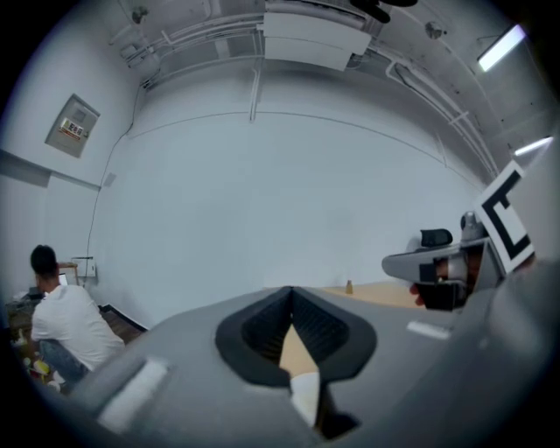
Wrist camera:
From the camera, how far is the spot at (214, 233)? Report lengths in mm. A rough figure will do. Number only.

790

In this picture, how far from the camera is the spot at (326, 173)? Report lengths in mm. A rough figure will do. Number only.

874

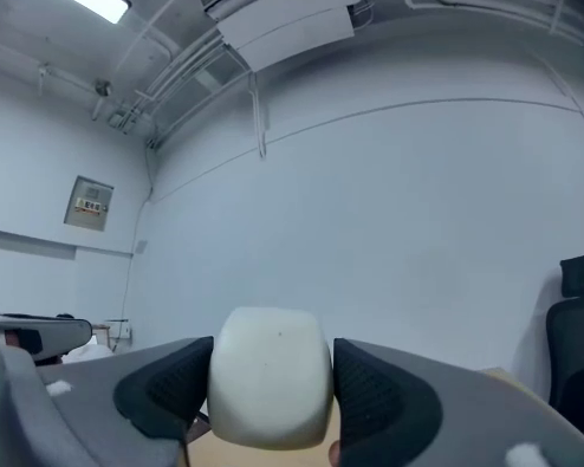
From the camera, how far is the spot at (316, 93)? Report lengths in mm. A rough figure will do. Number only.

1101

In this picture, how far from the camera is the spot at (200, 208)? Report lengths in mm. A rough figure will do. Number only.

1272

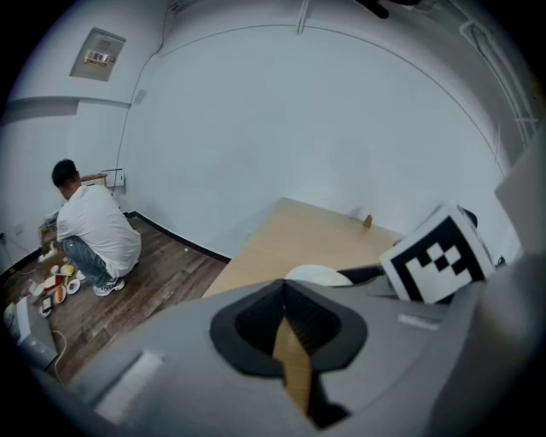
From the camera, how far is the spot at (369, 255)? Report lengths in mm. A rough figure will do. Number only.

396

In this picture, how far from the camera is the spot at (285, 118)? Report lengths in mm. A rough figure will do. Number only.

633

